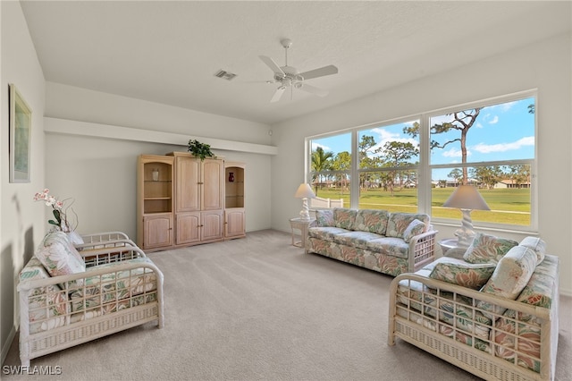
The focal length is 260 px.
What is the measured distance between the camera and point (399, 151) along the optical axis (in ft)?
15.1

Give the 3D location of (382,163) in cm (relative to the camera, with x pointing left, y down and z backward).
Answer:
(-184, -52, -486)

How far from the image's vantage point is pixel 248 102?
5242 mm

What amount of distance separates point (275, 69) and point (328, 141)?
335 cm

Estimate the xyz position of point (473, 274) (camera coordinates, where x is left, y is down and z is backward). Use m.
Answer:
(-1.26, 0.56, -1.72)

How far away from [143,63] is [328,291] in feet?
12.7

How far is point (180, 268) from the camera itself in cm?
381

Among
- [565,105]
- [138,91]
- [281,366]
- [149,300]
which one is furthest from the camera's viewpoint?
[138,91]

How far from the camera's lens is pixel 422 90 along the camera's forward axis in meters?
4.13

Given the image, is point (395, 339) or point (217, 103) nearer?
point (395, 339)

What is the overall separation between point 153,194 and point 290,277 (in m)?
3.42

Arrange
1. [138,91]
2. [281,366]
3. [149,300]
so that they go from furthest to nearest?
[138,91], [149,300], [281,366]

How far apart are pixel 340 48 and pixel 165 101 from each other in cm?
374

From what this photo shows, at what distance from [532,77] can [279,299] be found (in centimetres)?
406

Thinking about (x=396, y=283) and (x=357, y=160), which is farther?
(x=357, y=160)

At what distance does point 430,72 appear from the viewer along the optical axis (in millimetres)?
3906

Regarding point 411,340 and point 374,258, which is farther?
point 374,258

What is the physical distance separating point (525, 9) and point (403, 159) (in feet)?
7.91

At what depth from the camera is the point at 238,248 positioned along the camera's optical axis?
5.03 meters

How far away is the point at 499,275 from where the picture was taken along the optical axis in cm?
158

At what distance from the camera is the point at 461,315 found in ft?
5.58

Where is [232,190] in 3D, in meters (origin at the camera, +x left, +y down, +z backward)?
(1.34, -0.01, -6.45)

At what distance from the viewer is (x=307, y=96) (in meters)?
4.84
